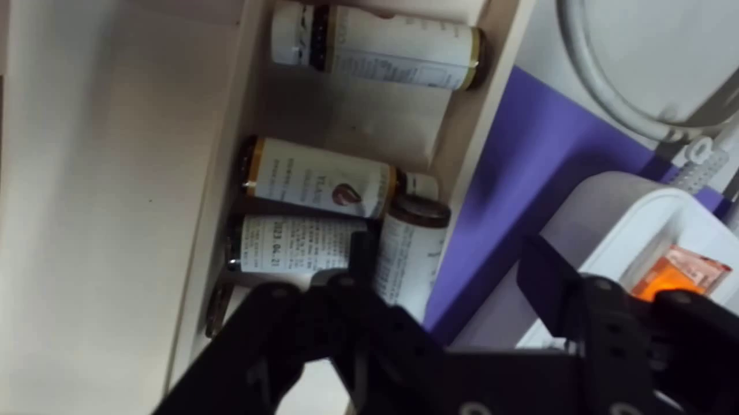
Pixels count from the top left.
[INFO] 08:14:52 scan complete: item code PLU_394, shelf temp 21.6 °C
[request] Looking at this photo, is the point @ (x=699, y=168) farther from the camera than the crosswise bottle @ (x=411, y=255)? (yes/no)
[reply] yes
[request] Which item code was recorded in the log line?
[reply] The recorded item code was PLU_394.
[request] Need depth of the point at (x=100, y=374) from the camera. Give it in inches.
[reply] roughly 7.6 inches
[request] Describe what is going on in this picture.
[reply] Black gripper parts reach in from the bottom of the view over a pale, narrow box holding several small dark bottles with printed labels. Most of the bottles lie on their sides. To the right there is a purple surface, a white container with something orange in it, and a pale cable or tube.
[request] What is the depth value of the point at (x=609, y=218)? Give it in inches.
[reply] roughly 6.8 inches
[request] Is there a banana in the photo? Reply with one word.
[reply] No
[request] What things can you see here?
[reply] I can see small labelled bottles, a pale box, a white container with something orange in it, a purple surface, a pale cable or tube, and black gripper parts.
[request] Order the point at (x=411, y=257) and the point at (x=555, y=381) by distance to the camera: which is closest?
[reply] the point at (x=555, y=381)
